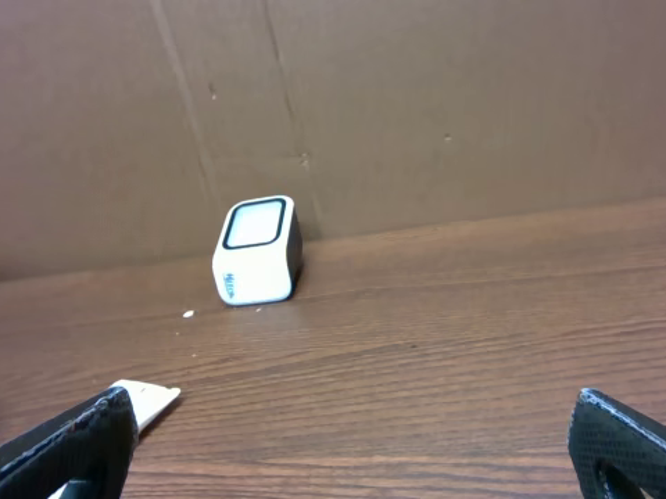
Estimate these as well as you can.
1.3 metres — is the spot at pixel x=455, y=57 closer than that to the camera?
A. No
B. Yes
B
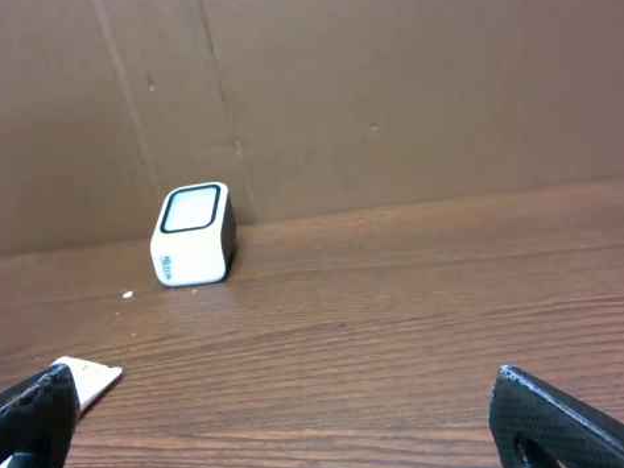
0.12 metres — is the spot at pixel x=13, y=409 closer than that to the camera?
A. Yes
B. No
A
